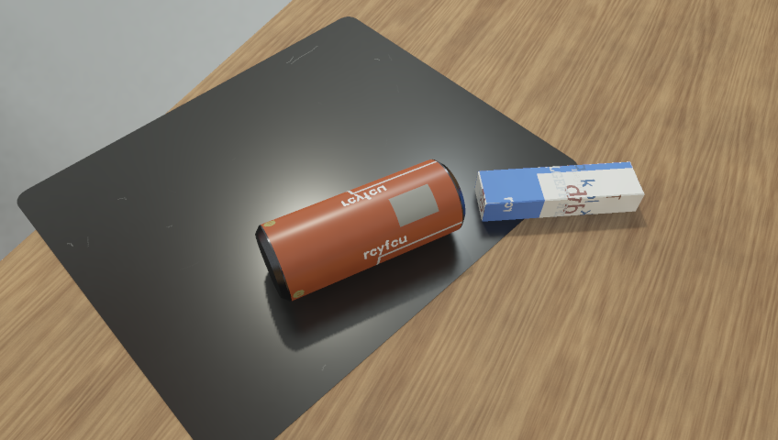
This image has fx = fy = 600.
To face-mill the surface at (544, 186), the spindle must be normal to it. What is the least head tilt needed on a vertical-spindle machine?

Around 0 degrees.

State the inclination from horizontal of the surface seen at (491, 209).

Around 89 degrees.

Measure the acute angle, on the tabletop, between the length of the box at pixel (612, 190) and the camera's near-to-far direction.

Around 85 degrees.

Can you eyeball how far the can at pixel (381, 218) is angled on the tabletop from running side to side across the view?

Around 27 degrees.

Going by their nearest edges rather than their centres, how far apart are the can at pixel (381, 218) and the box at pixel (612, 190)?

Around 0.8 inches.

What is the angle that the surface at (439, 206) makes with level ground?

Around 47 degrees.

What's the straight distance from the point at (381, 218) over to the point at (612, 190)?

Around 6.9 inches.

